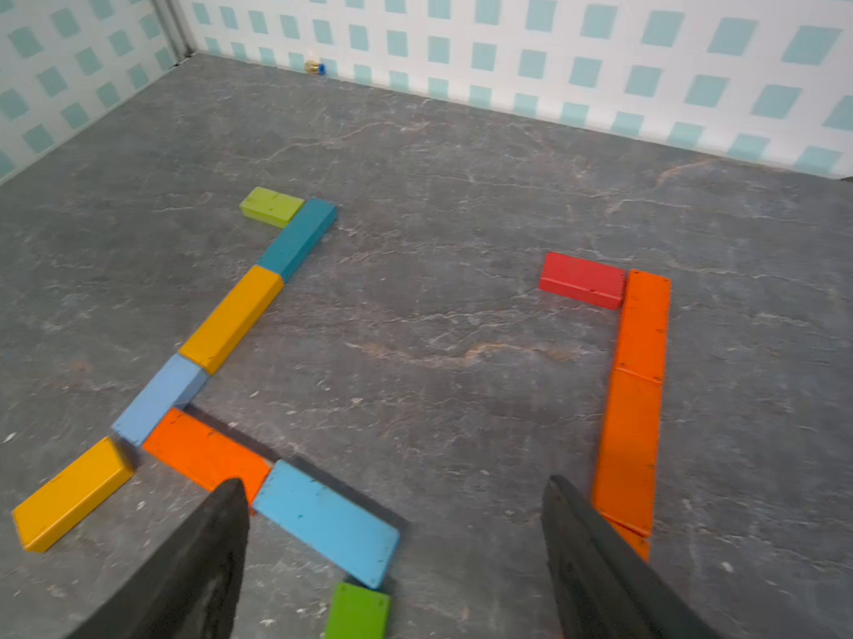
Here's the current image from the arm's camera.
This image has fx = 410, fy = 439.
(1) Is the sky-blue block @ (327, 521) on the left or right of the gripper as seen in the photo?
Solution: My answer: left.
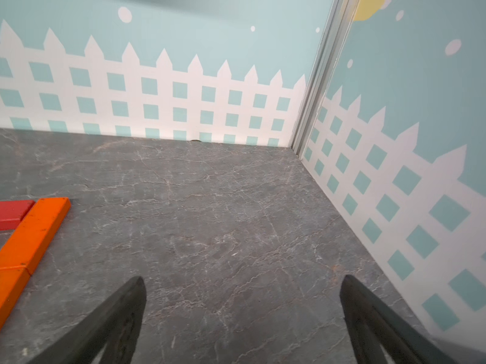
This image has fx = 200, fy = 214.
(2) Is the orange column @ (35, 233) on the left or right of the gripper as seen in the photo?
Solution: My answer: left.
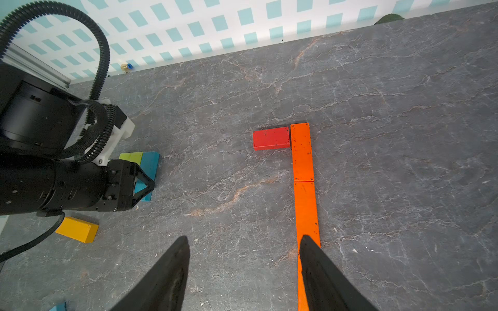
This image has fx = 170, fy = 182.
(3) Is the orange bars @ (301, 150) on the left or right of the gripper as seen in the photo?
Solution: My answer: right.
